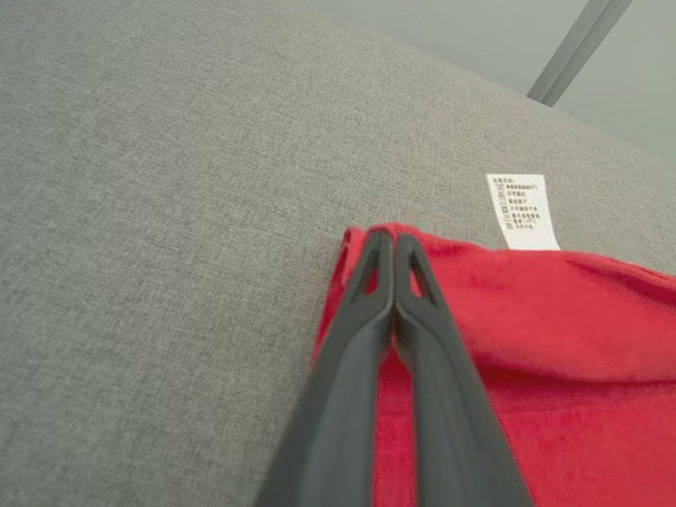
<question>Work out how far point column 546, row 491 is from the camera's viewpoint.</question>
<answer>13.2 cm.</answer>
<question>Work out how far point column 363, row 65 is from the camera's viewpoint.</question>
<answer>28.1 cm.</answer>
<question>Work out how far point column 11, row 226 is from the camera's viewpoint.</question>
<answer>14.6 cm.</answer>
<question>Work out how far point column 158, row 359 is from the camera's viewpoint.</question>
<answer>13.4 cm.</answer>
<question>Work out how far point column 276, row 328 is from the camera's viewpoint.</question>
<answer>14.8 cm.</answer>
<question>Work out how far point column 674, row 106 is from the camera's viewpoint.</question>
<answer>61.4 cm.</answer>
